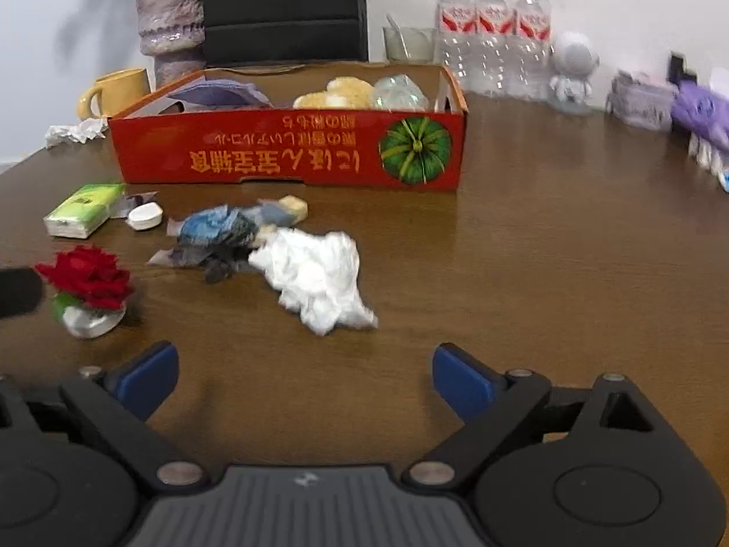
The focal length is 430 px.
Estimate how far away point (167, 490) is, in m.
0.05
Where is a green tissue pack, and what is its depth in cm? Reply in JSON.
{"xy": [85, 210], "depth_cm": 32.1}
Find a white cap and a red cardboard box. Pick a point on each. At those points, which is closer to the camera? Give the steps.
White cap: pixel (145, 216), depth ≈ 32.1 cm
Red cardboard box: pixel (290, 161), depth ≈ 35.8 cm
Comparison: 32.1 < 35.8
Closer to the camera: white cap
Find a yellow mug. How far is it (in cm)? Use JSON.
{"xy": [116, 92], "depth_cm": 61.3}
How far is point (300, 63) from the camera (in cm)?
61.4
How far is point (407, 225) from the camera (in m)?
0.30
